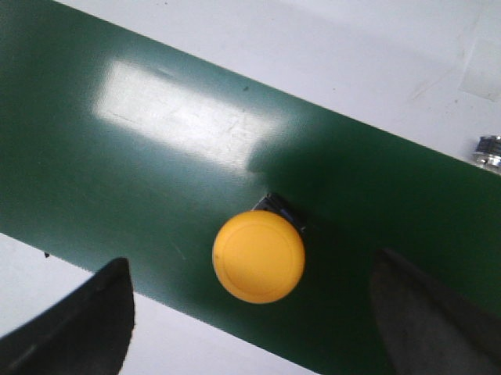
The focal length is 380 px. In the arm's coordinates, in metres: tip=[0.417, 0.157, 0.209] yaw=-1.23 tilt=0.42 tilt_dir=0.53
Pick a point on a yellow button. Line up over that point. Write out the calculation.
Yellow button: pixel (258, 251)
Spot straight below the gripper: (262, 269)
Offset right in the image ≈ -0.001 m
Offset up in the image ≈ 0.006 m
Image right, in the arm's axes = (cos(yaw), sin(yaw)) = (cos(-1.23), sin(-1.23)) = (0.334, -0.942)
Image up, in the arm's axes = (-sin(yaw), cos(yaw)) = (0.942, 0.334)
Move = offset right × image right + offset up × image up = -0.001 × (0.334, -0.942) + 0.006 × (0.942, 0.334) = (0.005, 0.003) m
New position = tip + move = (0.417, 0.157) + (0.005, 0.003) = (0.422, 0.160) m
Distance to move = √(0.005² + 0.003²) = 0.006 m
Lined up already (within 0.02 m)? 0.006 < 0.02, so yes
